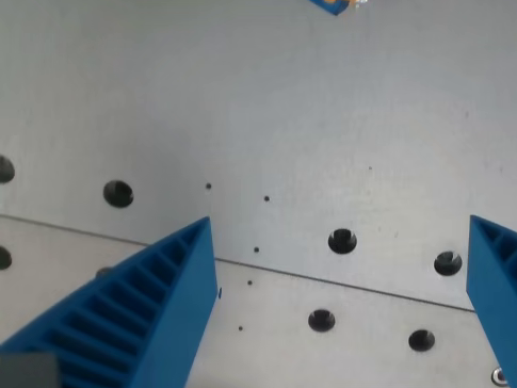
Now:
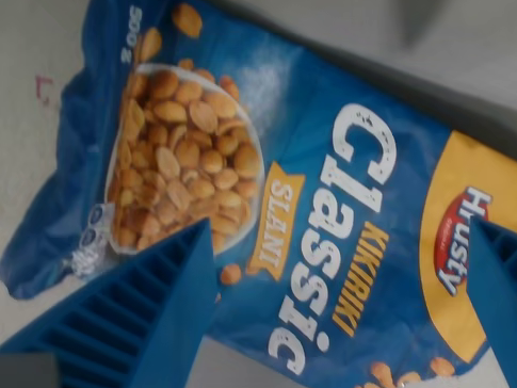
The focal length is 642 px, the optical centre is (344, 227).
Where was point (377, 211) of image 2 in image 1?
out of view
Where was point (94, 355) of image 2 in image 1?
on the gripper
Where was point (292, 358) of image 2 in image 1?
out of view
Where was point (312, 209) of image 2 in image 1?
out of view
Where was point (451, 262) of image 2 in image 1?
out of view
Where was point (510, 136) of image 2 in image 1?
out of view
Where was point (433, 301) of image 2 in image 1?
out of view
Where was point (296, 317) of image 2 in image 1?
out of view
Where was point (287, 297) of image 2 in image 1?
out of view
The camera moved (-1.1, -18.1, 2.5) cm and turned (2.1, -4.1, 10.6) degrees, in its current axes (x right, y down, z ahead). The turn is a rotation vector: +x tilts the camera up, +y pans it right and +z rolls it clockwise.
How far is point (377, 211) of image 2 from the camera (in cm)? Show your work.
Match in image 1: out of view, so can't triangulate
Depth by eye ≈ 27.3 cm
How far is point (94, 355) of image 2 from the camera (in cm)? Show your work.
Match in image 1: it moves with the camera, so can't triangulate
Depth by eye ≈ 10.6 cm
